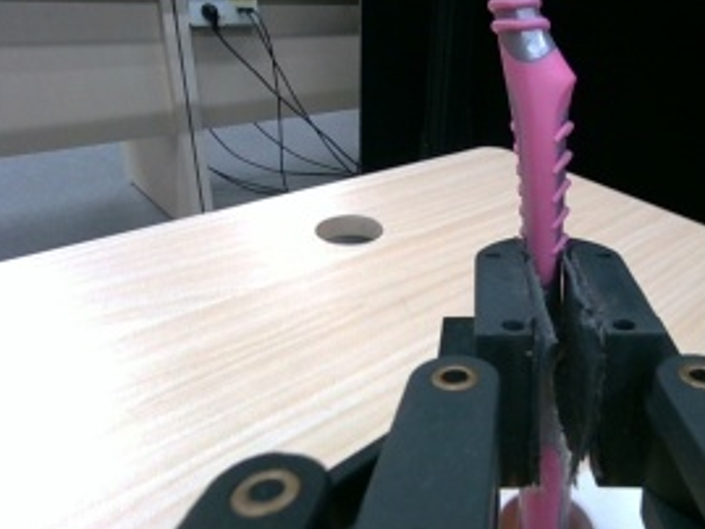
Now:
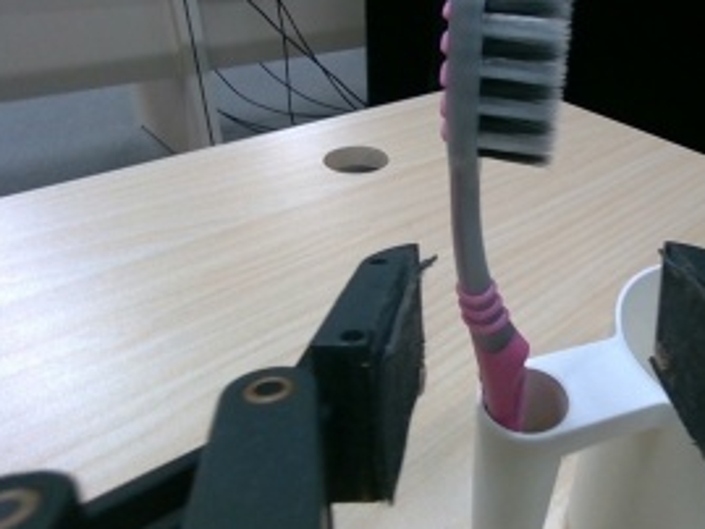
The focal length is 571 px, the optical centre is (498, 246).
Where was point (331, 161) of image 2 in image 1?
[323, 231]
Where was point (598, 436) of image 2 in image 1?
out of view
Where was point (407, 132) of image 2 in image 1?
[401, 201]
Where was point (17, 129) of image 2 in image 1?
[2, 184]
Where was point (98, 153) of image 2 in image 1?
[84, 209]
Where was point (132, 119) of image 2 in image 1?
[121, 175]
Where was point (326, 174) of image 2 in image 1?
[318, 245]
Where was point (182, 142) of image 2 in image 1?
[171, 199]
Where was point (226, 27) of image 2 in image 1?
[222, 88]
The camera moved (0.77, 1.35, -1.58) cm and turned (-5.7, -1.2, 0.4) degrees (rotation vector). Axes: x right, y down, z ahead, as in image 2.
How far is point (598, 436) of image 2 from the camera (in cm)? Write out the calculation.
Same point in image 1: out of view, so can't triangulate
Depth by eye ≈ 13.1 cm
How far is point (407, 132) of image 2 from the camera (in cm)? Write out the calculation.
Same point in image 1: (401, 201)
Lens distortion: small
Corrected for the turn = (401, 201) rotated by (5.7, 1.2, -0.4) degrees = (412, 144)
Disparity in y = 144 - 132 = 12 px
Pixels from centre = 144 - 246 = -102 px
Depth = (focal length × move down - pixels from centre × move ahead) / disparity = (571 × 1.35 - (-102) × (-1.58)) / 12 = (770.85 - 161.16) / 12 = 609.69 / 12 = 50.8 cm
